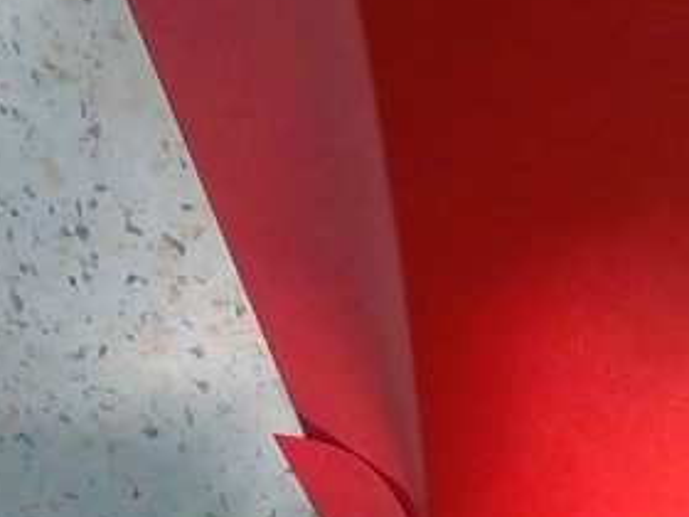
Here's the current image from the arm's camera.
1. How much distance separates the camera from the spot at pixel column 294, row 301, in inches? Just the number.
5.6
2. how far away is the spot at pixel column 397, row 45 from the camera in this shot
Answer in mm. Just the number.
105
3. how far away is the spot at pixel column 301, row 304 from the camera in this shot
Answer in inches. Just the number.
5.6
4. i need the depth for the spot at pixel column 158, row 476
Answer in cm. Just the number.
18.7
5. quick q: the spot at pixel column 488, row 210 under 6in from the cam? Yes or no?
yes
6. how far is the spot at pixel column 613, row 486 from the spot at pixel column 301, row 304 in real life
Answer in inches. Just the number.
2.0
